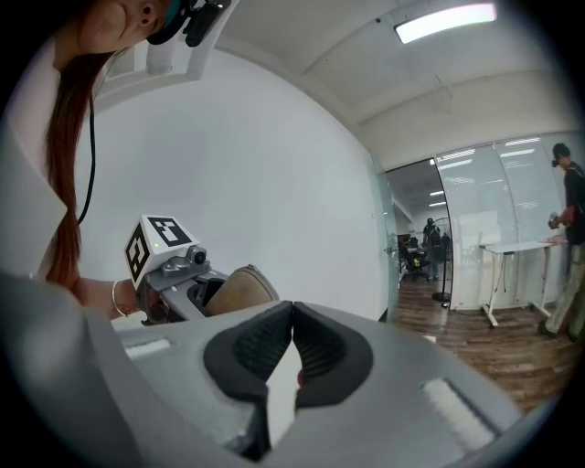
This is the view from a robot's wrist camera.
From the camera's point of view, is the point at (402, 285) more than 55 inches away? Answer: yep
The case @ (239, 287) and the point at (167, 183): which of them is farther from the lens? Answer: The more distant is the point at (167, 183).
Straight-line distance, the case @ (239, 287) to the point at (394, 185)? Answer: Just about 127.5 inches.
So how far is the point at (402, 285) from the point at (387, 237)? Answer: They're about 86.1 inches apart.
The point at (167, 183) is how far from the point at (376, 190)? Answer: Somewhere around 88.9 inches.
